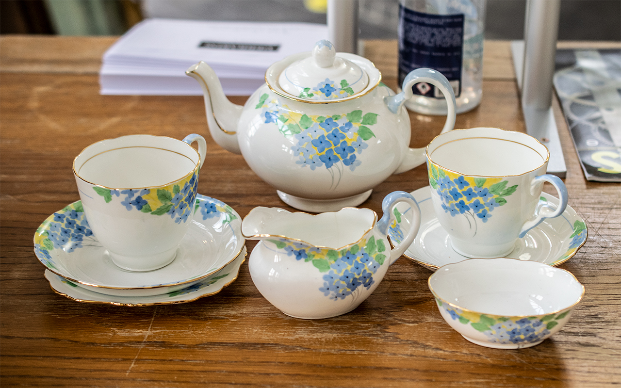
<question>What's the depth of the small porcelain bowl in this frame?
(A) 60cm (B) 125cm</question>
<answer>A</answer>
<question>What does the teacup at x=489, y=188 measure across?
(A) 9cm (B) 6cm (C) 3cm (D) 4cm</question>
<answer>A</answer>
<question>Along whichever side is longest, how long is the saucer at x=108, y=278?
(A) 24cm (B) 10cm (C) 15cm (D) 6cm</question>
<answer>C</answer>
<question>What is the length of the teapot at x=321, y=126 at its widest or tallest, whichever is longer?
(A) 10cm (B) 19cm</question>
<answer>B</answer>
<question>Length of the teapot foot ring (longest side)?
(A) 7cm (B) 4cm</question>
<answer>A</answer>
<question>Please estimate the real-world length of the small porcelain bowl, taking its longest visible dimension.
(A) 5cm (B) 2cm (C) 9cm</question>
<answer>C</answer>
